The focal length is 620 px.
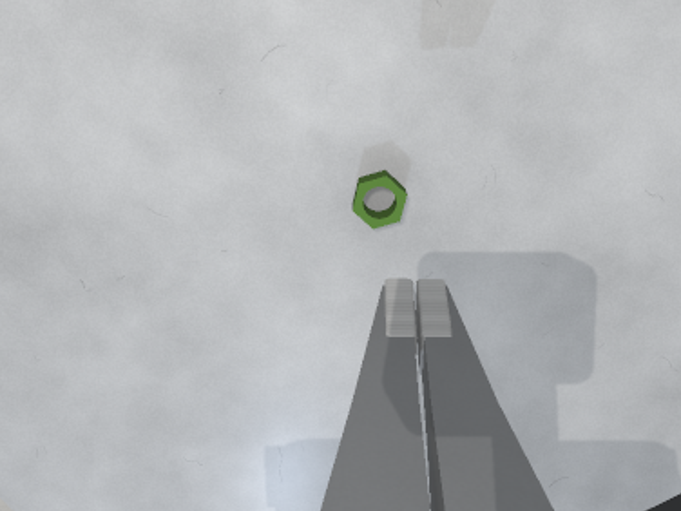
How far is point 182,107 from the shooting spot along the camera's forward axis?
19.8cm

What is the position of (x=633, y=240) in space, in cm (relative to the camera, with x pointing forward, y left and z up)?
(21.2, -10.2, 0.5)

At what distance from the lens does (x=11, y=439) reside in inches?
9.71

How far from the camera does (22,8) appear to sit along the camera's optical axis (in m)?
0.188

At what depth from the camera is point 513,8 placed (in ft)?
0.605

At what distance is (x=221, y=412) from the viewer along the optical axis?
9.48 inches

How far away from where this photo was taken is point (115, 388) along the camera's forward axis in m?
0.238

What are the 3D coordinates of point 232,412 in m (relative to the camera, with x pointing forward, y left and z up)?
(0.241, 0.040, -0.059)

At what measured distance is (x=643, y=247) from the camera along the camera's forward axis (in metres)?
0.213

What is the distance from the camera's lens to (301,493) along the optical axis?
254mm

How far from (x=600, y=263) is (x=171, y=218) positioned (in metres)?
0.149
